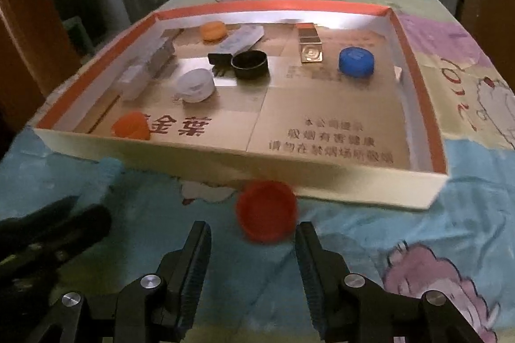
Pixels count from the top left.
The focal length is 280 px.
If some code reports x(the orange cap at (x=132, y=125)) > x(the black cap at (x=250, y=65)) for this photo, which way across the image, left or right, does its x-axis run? left
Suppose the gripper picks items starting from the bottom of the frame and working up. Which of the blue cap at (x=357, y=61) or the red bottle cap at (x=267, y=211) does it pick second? the blue cap
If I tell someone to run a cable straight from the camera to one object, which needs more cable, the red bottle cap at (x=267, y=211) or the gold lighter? the gold lighter
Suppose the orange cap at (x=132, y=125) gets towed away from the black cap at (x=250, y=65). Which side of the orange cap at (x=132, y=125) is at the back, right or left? right
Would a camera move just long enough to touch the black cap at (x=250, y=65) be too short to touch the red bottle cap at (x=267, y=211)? no
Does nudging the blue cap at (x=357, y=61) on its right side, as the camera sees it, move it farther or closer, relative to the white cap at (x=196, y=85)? closer
